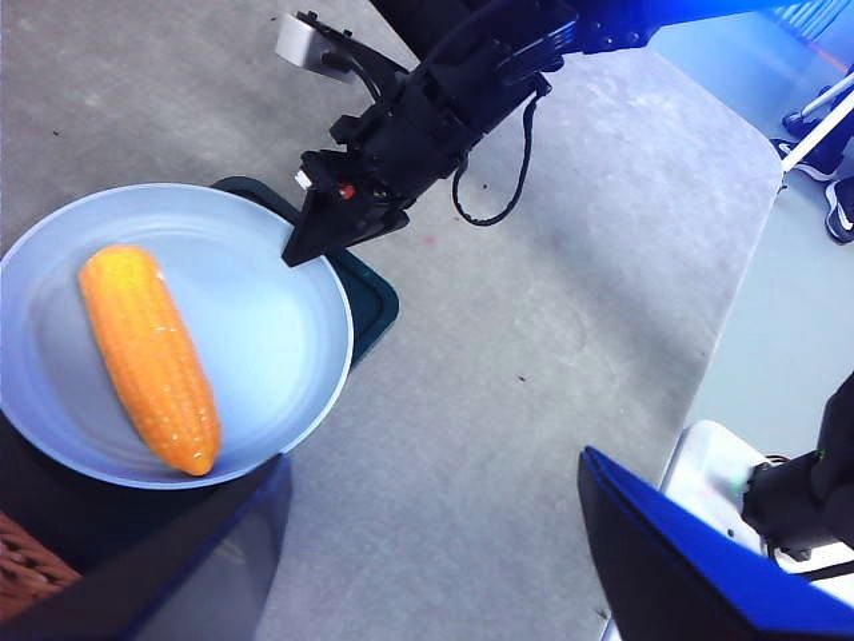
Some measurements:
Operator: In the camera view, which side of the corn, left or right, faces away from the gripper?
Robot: left
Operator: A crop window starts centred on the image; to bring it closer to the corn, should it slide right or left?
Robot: left
